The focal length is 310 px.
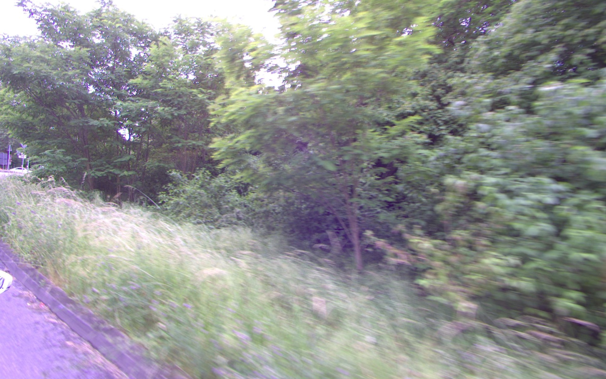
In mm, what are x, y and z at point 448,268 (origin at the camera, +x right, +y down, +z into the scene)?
(1693, 793, 3652)

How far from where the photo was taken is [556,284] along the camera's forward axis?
2.67 metres

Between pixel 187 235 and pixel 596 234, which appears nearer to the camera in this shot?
pixel 596 234

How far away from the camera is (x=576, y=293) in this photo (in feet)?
8.36

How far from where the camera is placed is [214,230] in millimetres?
6046

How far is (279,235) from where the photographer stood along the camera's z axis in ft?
19.9

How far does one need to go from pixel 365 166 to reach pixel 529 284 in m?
2.13

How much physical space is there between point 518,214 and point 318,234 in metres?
3.76

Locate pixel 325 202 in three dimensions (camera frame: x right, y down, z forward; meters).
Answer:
(0.36, 0.07, 5.31)

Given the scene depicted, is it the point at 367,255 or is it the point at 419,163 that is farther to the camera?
the point at 367,255

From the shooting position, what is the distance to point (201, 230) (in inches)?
229

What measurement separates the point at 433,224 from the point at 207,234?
4009mm

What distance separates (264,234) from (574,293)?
523 centimetres

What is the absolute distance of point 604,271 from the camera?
244cm

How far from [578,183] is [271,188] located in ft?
10.8

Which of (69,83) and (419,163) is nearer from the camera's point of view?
(419,163)

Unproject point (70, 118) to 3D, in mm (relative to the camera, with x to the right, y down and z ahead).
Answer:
(-7360, -2407, 9786)

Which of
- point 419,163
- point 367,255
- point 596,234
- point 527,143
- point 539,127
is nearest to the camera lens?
point 596,234

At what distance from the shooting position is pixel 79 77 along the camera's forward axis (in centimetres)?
739

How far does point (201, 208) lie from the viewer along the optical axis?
716cm

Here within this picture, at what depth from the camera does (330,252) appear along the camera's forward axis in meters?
6.28

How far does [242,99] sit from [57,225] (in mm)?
3504

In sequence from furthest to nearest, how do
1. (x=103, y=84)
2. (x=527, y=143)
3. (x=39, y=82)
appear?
(x=103, y=84) → (x=39, y=82) → (x=527, y=143)
